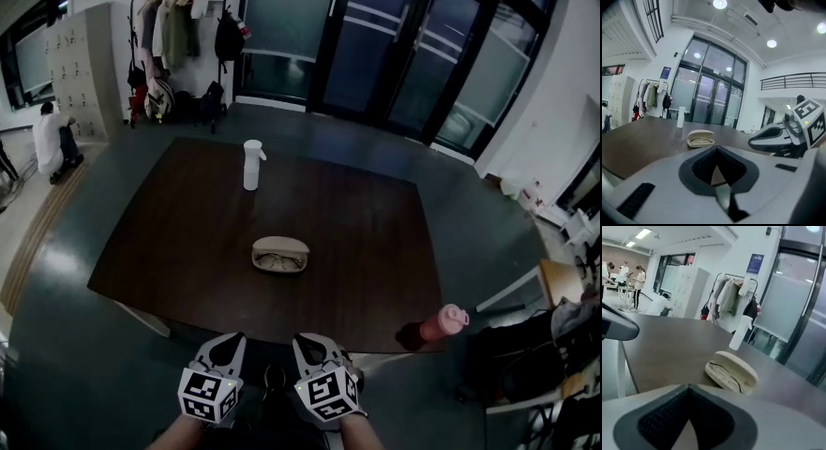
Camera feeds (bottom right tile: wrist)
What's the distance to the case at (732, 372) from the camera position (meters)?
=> I'd say 0.386 m.
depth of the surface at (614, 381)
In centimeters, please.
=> The depth is 93.0 cm.
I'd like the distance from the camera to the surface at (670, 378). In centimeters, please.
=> It's roughly 30.5 cm from the lens.
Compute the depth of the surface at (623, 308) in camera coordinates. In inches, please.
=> Maybe 127.4 in.
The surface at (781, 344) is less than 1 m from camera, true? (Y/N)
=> N
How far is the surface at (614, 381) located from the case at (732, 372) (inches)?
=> ~49.2 in
